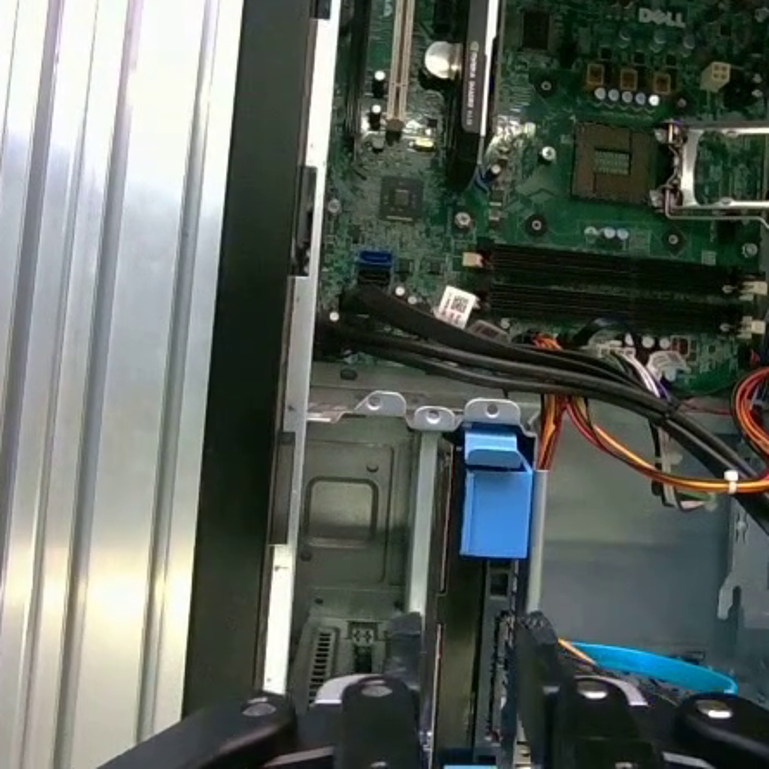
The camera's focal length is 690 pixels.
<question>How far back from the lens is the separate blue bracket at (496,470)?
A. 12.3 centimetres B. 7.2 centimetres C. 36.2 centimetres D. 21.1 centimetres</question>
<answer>D</answer>
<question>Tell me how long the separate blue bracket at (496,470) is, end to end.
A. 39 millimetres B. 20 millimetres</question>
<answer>A</answer>
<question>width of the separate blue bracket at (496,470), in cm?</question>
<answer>2.1 centimetres.</answer>
